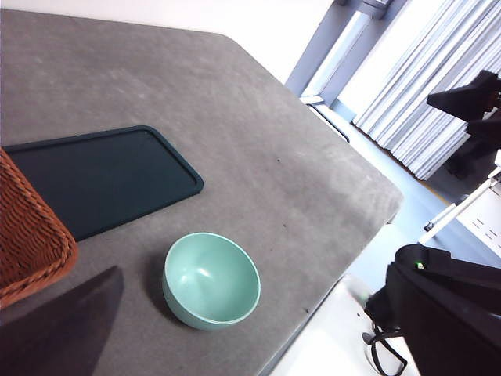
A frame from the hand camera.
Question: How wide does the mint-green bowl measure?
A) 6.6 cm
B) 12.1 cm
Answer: B

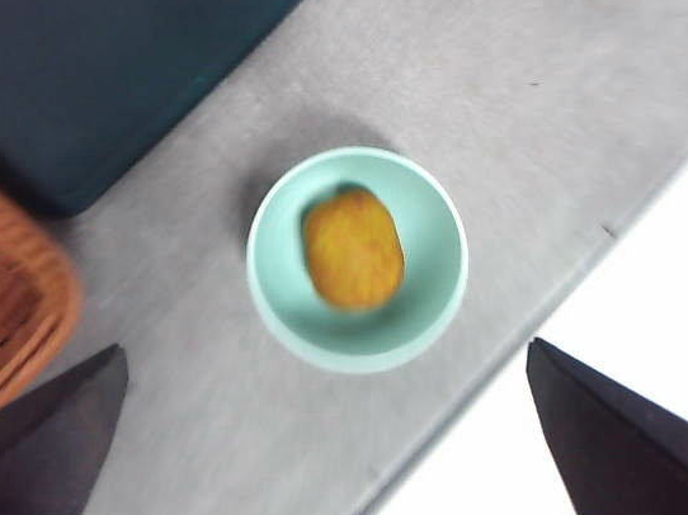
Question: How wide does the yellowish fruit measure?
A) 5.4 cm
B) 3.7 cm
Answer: A

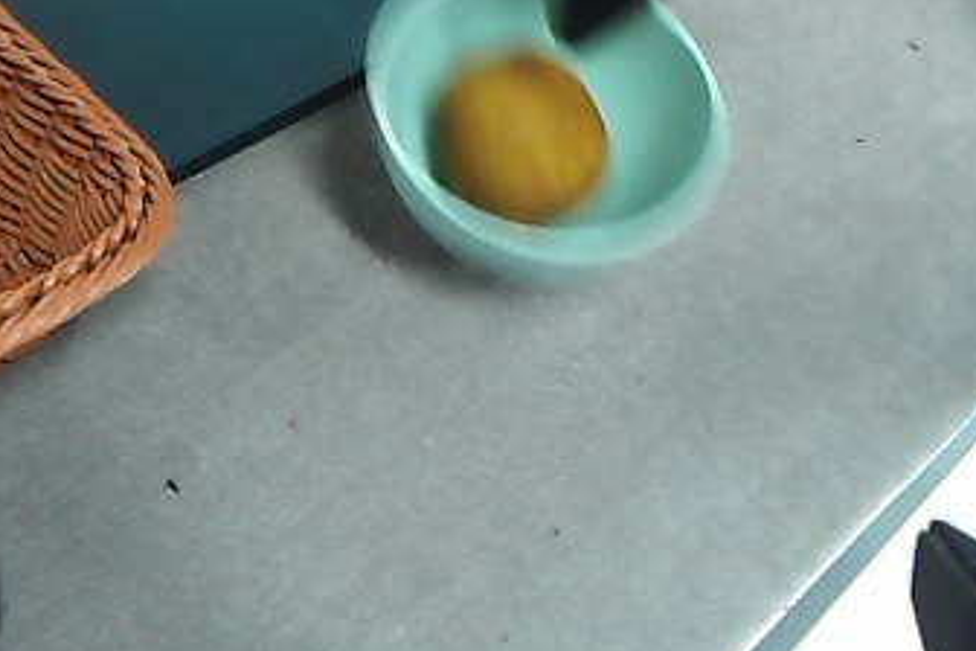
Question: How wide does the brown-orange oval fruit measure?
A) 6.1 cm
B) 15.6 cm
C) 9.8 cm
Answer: A

